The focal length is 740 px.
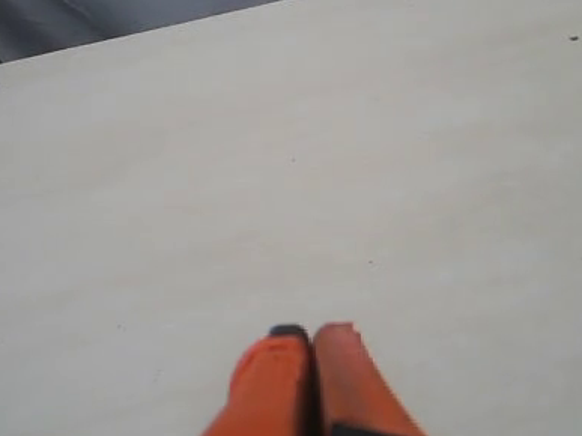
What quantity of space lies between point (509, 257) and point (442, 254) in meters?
0.032

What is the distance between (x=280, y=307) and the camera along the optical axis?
36.8 centimetres

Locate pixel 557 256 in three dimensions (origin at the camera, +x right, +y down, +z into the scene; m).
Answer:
(0.129, 0.018, 0.358)

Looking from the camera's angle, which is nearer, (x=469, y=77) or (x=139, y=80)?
(x=469, y=77)

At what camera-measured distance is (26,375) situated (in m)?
0.366

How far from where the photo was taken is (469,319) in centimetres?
33.8

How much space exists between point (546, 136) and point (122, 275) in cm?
25.7

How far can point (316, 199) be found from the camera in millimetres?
429

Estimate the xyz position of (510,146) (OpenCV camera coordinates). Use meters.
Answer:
(0.130, -0.042, 0.433)

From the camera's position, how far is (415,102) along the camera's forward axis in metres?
0.492

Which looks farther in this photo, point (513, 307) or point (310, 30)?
point (310, 30)

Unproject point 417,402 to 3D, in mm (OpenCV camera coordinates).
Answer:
(52, 76, 310)

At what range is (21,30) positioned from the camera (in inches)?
36.94

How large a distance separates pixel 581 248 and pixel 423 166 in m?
0.109

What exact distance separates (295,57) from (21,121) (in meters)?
0.218

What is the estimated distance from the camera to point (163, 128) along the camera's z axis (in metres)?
0.529

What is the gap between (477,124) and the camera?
0.458 metres

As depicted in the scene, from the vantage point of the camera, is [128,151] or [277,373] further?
[128,151]

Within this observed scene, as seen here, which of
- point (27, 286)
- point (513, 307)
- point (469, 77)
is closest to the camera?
point (513, 307)

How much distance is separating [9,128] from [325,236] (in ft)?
0.987

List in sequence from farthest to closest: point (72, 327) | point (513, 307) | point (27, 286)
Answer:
point (27, 286)
point (72, 327)
point (513, 307)

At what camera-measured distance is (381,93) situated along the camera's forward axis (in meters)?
0.509

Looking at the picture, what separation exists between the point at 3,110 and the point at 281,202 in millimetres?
290
